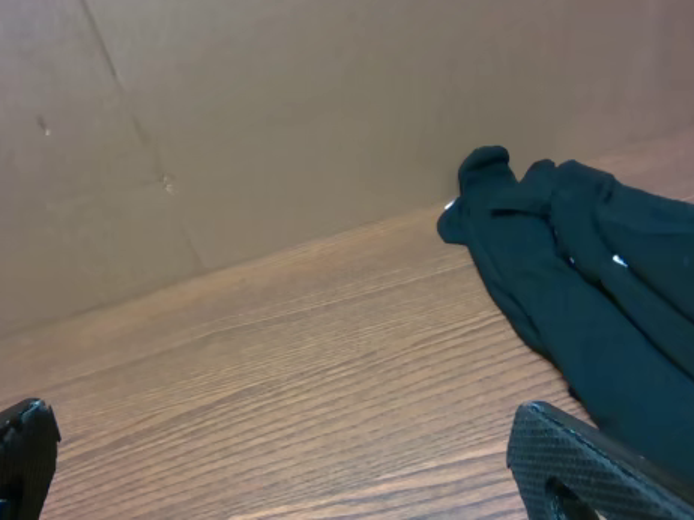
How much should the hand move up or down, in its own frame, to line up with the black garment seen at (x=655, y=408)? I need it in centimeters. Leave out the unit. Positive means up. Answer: -11.7
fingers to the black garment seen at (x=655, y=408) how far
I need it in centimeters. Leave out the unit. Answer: 26.7
